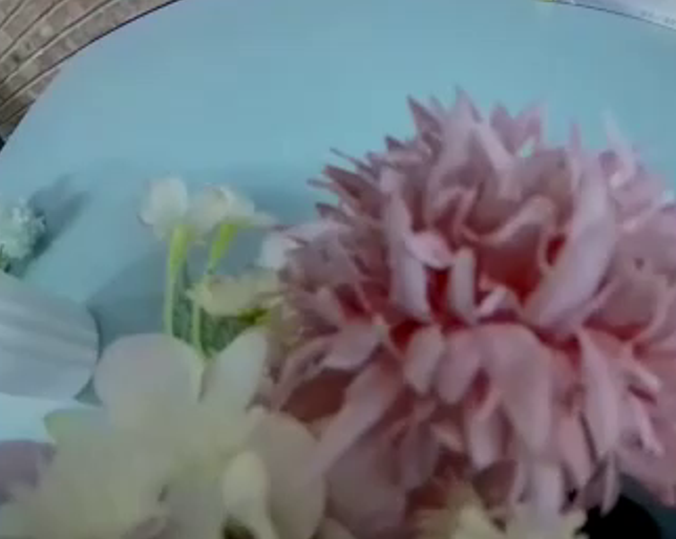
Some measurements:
Relative to the camera, point (x=378, y=45) sits at a depth of 21 cm.
Point (x=322, y=133) has a depth from the camera of 18 cm.
Point (x=284, y=24) has a depth from the camera of 27 cm.
